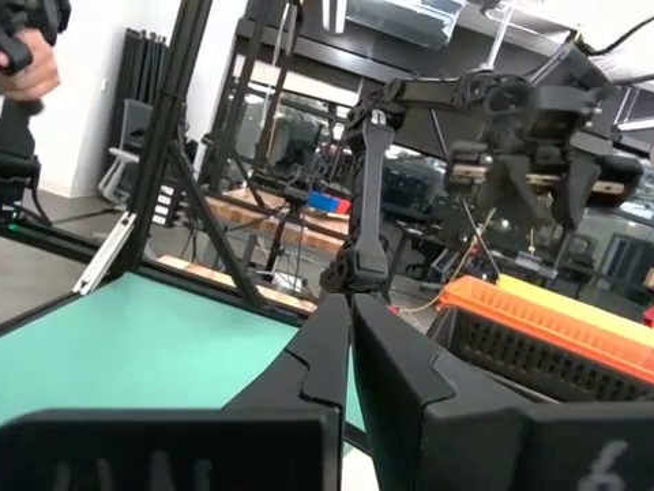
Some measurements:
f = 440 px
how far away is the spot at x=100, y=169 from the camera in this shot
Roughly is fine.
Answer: ~4.0 m.
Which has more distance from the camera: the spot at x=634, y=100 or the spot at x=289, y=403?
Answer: The spot at x=634, y=100.
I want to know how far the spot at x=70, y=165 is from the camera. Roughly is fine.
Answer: ~3.7 m.
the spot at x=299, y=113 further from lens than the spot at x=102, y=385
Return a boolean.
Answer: True
